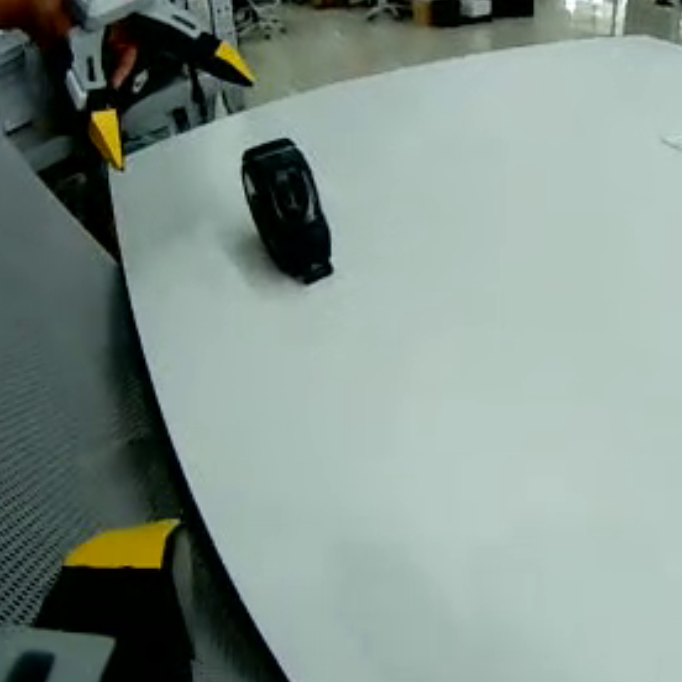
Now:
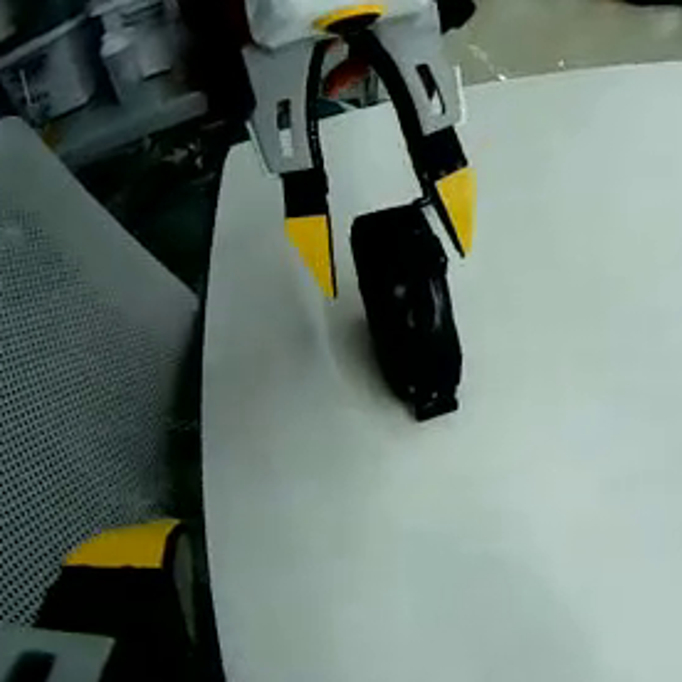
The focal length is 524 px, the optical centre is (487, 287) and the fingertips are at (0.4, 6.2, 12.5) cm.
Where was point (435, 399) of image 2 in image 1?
[316, 268]
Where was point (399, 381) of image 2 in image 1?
[287, 260]
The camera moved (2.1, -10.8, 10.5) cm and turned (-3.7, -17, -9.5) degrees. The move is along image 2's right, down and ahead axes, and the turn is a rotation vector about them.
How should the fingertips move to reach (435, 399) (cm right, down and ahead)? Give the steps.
Same point in image 1: (316, 268)
Lens distortion: small
Corrected for the turn = (316, 268) rotated by (3.7, 17, 9.5) degrees = (484, 221)
Disparity in y = 221 - 399 = -178 px
Pixels from centre = 221 - 287 = -66 px
Depth = (focal length × move down - pixels from centre × move ahead) / disparity = (524 × (-10.8) - (-66) × 10.5) / (-178) = (-5659.2 - (-693)) / (-178) = -4966.2 / (-178) = 27.9 cm
Right of the camera = (x - centre x) × depth / focal length = (435 - 487) × 27.9 / 524 = -2.8 cm
Down from the camera = (y - centre y) × depth / focal length = (399 - 287) × 27.9 / 524 = 6.0 cm
Offset = (right, down, depth) - fingertips = (-2.8, 6.0, 27.9) - (0.4, 6.2, 12.5) = (-3.2, -0.2, 15.4) cm
Between the fingers? no
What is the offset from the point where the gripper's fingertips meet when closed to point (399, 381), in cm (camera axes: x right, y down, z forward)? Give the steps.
Same point in image 1: (287, 260)
Lens distortion: small
Corrected for the turn = (287, 260) rotated by (3.7, 17, 9.5) degrees = (459, 210)
Disparity in y = 210 - 381 = -171 px
Pixels from centre = 210 - 287 = -77 px
Depth = (focal length × move down - pixels from centre × move ahead) / disparity = (524 × (-10.8) - (-77) × 10.5) / (-171) = (-5659.2 - (-808.5)) / (-171) = -4850.7 / (-171) = 28.4 cm
Right of the camera ≈ -4.9 cm
Down from the camera ≈ 5.2 cm
Offset = (right, down, depth) - fingertips = (-4.9, 5.2, 28.4) - (0.4, 6.2, 12.5) = (-5.3, -1.0, 15.9) cm
Between the fingers? no
